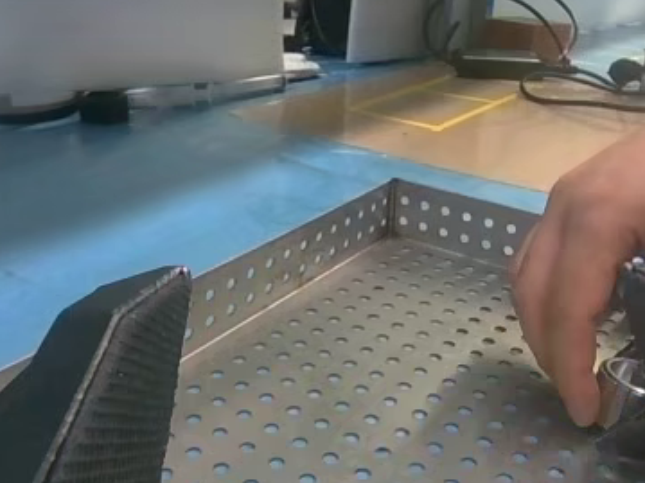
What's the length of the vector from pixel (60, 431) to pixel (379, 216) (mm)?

Roughly 407 mm in a straight line.

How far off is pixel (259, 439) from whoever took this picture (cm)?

Close to 29.3 cm.

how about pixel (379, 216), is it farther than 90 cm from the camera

No.

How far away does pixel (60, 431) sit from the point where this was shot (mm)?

Looks like 65 mm.

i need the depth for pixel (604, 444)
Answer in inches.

Maybe 11.5 in.

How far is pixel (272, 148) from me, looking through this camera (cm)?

Roughly 64.9 cm.

